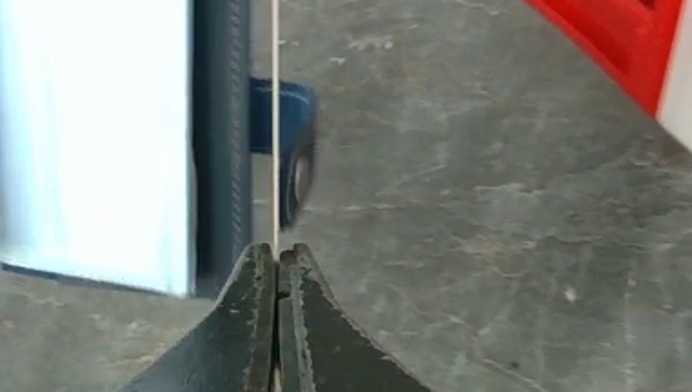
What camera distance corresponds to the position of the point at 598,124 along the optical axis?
0.283 metres

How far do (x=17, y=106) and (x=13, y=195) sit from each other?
0.025 m

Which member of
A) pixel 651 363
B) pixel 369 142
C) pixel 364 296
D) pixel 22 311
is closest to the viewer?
pixel 651 363

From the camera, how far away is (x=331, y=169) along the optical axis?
0.371 metres

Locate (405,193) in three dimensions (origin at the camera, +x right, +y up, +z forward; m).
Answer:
(0.024, 0.001, 0.333)

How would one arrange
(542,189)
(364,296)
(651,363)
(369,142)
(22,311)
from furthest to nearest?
1. (22,311)
2. (369,142)
3. (364,296)
4. (542,189)
5. (651,363)

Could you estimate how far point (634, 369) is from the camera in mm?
240

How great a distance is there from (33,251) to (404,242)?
0.508ft

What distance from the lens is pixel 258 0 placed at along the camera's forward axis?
1.587 ft

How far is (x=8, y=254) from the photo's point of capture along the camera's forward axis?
21.6cm

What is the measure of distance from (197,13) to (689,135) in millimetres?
136

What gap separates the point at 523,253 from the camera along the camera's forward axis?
28.2 centimetres

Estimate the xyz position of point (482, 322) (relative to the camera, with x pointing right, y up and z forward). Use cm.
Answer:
(4.7, -4.4, 28.2)

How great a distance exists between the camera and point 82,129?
7.82 inches

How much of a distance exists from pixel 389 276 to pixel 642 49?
13.6 centimetres

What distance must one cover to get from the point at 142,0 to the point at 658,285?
0.172 meters

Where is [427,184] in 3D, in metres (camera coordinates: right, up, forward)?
(0.033, 0.005, 0.327)

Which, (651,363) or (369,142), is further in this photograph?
(369,142)

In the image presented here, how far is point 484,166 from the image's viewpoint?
311 millimetres

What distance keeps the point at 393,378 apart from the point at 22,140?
15.6 centimetres

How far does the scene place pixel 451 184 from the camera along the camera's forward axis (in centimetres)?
31.8

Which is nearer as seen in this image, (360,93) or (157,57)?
(157,57)

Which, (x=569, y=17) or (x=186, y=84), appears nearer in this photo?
(x=186, y=84)
